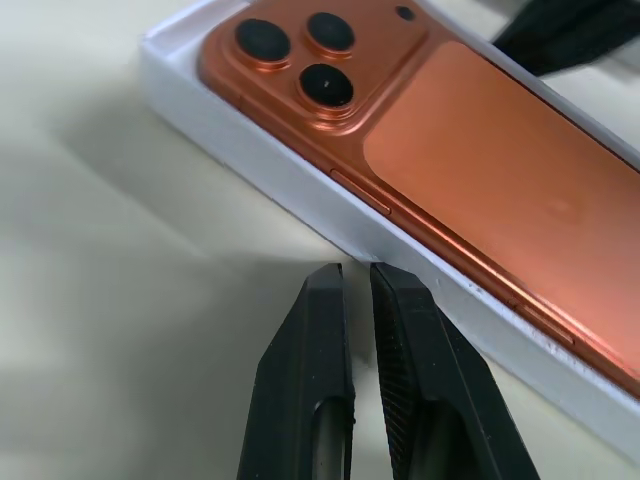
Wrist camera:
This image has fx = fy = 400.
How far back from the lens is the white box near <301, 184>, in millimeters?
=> Close to 95 millimetres.
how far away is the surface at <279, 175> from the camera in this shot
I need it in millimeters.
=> That's 96 millimetres.
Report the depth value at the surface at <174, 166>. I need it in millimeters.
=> The camera is 102 millimetres from the surface at <174, 166>.
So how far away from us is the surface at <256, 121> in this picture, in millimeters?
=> That's 90 millimetres.
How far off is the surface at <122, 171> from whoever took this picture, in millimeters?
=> It's about 98 millimetres away.
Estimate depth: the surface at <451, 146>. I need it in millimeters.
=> About 101 millimetres.
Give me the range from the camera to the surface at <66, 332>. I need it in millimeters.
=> The depth is 80 millimetres.
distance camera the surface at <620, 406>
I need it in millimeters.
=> Looks like 92 millimetres.
